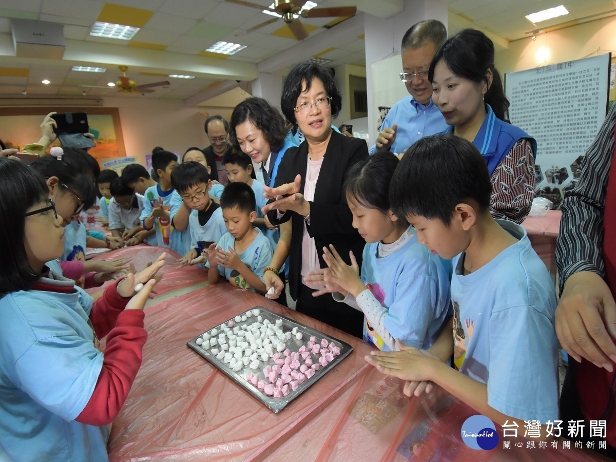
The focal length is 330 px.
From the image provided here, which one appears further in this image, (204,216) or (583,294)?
(204,216)

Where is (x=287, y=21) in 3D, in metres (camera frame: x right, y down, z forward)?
(-0.23, -2.33, 3.63)

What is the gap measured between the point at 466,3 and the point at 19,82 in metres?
8.25

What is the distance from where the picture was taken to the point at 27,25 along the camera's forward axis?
4.19 metres

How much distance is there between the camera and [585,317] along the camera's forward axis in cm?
55

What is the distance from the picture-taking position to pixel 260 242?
181cm

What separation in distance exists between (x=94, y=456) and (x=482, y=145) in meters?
1.43

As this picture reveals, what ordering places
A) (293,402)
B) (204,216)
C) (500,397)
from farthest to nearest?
(204,216) > (293,402) > (500,397)

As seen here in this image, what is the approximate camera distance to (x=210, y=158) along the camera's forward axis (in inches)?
133

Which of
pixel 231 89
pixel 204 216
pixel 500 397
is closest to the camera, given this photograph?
pixel 500 397

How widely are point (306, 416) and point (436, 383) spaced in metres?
0.33

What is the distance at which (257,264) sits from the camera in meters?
1.78

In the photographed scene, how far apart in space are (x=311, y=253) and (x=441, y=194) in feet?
2.57

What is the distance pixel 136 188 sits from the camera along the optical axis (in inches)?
123

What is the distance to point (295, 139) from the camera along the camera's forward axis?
6.64ft

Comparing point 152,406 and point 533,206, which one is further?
point 533,206

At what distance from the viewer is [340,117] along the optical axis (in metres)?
8.17

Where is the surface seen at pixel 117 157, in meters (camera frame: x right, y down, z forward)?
(-5.10, -1.98, 8.77)

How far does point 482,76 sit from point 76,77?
7.91 metres

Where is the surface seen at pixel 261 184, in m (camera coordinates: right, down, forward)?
(-0.33, -0.33, 2.29)

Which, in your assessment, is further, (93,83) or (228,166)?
(93,83)

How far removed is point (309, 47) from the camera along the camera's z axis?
5945 mm

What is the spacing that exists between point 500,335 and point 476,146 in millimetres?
707
